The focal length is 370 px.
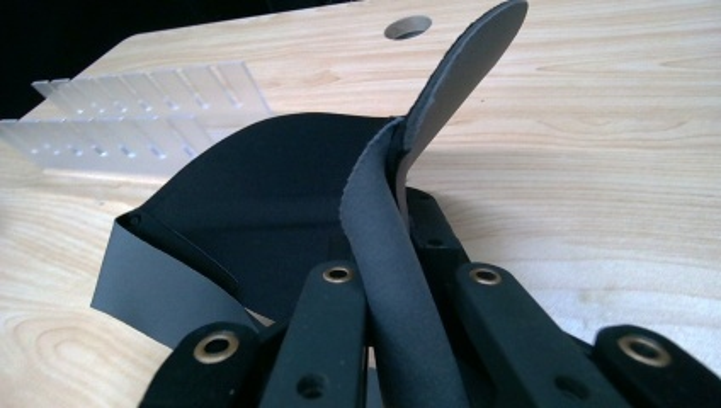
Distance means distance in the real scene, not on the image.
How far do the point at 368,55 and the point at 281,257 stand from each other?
26.3 centimetres

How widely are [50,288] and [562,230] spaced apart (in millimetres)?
352

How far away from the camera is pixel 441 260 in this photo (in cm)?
8.3

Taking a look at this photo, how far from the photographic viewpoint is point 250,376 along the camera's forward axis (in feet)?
0.185

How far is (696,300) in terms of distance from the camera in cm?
15.7

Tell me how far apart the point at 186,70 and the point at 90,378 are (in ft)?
0.750

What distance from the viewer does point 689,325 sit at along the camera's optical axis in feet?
0.501

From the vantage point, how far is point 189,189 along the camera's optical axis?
0.196 m

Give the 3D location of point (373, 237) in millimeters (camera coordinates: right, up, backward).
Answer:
(3, -7, -75)

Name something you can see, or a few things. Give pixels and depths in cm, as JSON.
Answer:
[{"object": "fabric", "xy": [386, 255], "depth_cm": 7.2}]

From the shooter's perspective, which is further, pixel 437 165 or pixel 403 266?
pixel 437 165

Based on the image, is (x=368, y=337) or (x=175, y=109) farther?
(x=175, y=109)

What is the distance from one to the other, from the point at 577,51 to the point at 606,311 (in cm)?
21.4

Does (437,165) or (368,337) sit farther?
(437,165)

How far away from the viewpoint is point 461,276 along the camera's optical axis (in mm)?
75

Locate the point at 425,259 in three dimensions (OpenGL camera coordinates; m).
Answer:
(0.015, -0.013, -0.084)

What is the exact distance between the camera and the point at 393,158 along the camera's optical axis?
92 millimetres

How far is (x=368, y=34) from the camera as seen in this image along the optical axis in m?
0.400
